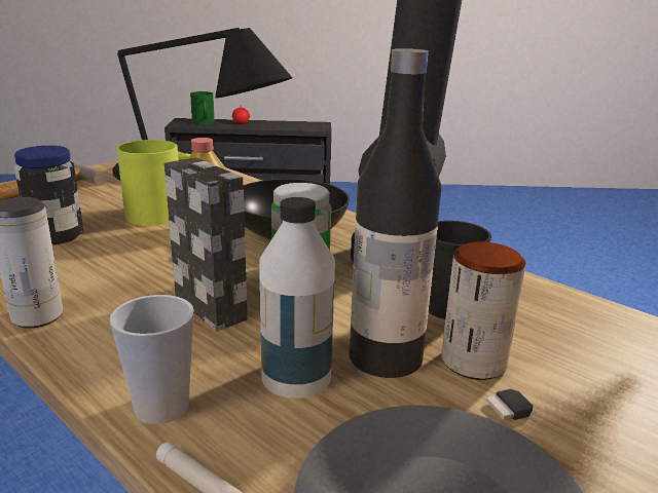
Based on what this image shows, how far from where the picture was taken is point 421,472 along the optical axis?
0.46 m

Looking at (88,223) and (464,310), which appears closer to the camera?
(464,310)

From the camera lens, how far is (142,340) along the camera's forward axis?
1.533ft

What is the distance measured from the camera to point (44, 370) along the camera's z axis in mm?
578

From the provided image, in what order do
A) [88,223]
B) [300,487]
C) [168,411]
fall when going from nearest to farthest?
1. [300,487]
2. [168,411]
3. [88,223]

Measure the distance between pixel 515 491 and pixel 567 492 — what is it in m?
0.04

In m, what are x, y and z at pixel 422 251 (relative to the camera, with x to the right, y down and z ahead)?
(0.083, 0.004, 0.535)

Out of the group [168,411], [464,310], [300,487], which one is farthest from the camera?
[464,310]

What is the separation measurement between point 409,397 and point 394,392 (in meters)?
0.01

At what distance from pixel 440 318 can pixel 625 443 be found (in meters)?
0.23

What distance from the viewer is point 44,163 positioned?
2.622 ft

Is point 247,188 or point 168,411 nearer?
point 168,411

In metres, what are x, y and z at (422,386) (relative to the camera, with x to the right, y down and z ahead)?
(0.089, 0.134, 0.571)

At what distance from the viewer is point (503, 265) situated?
0.54m

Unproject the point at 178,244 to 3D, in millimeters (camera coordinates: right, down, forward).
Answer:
(-168, -2, 669)

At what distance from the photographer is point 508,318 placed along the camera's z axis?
0.56 m

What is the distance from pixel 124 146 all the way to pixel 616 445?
77.5cm

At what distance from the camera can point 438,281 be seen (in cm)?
67.0

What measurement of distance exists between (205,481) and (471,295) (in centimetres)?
27.8

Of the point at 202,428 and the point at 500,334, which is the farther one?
the point at 500,334

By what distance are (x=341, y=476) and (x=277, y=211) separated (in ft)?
1.18

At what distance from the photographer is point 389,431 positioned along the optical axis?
1.619 feet

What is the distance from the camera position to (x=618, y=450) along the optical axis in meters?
0.50
